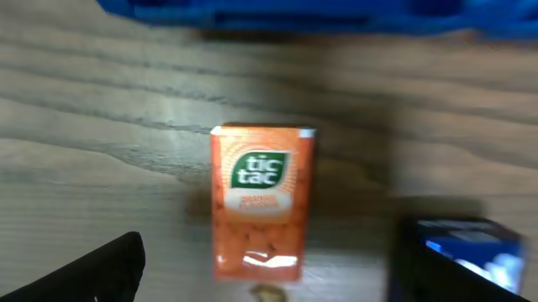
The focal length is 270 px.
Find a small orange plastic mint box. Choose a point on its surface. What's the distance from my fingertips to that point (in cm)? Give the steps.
Where the fingertips would meet: pixel (263, 252), depth ≈ 9.6 cm
Small orange plastic mint box: pixel (262, 154), depth ≈ 10.3 cm
Forward = object depth - fingertip depth = 10.3 - 9.6 = 0.7 cm
Right of the fingertips ≈ 0.0 cm
Down from the fingertips ≈ -3.5 cm
Distance = sqrt(forward^2 + right^2 + down^2) = sqrt(0.7^2 + 0.0^2 + (-3.5)^2) = 3.6 cm
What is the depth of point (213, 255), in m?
0.12
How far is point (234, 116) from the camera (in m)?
0.12
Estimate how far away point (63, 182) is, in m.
0.12
